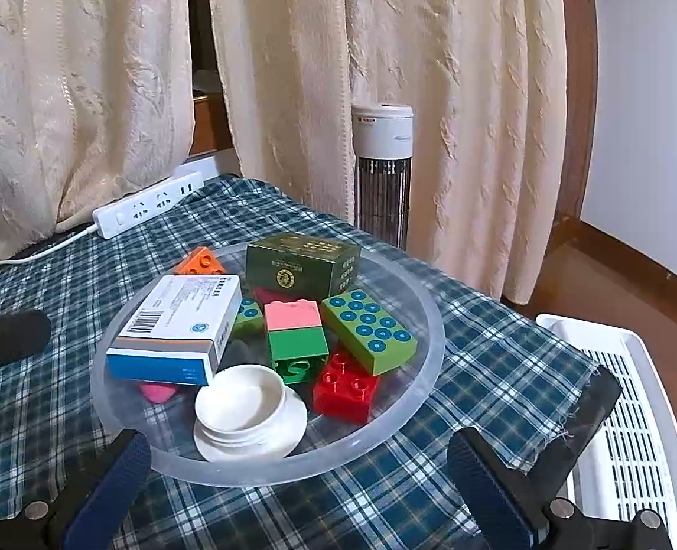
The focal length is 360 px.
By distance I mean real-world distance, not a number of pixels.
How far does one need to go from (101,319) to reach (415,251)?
2.768 feet

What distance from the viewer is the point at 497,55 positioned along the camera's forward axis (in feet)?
2.755

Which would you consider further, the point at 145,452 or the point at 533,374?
the point at 533,374

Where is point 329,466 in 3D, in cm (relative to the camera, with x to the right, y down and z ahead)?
(-0.2, 7.8, 13.4)

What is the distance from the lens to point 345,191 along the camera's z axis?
25.02 inches

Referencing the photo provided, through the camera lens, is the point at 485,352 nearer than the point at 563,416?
No

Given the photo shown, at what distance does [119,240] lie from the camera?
0.441 meters

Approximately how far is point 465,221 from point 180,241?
925mm

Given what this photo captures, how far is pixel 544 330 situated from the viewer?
9.93 inches

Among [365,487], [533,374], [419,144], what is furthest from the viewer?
[419,144]

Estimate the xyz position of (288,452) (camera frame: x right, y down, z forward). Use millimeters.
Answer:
(-24, 90, 168)

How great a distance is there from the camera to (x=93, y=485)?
0.062 m

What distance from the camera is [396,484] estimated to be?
0.157m

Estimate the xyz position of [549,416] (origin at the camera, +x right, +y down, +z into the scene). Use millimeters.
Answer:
(130, 79, 180)

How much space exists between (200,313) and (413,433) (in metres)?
0.147

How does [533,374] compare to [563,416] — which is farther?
[533,374]

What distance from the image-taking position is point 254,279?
0.829ft

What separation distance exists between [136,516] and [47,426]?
0.111m

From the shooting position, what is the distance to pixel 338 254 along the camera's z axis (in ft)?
0.820

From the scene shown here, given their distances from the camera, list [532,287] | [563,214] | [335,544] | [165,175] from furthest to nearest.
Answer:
1. [563,214]
2. [532,287]
3. [165,175]
4. [335,544]

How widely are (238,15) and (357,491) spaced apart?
0.696 meters

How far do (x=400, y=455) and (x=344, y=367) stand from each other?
0.190 feet

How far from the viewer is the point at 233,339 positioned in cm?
24.8
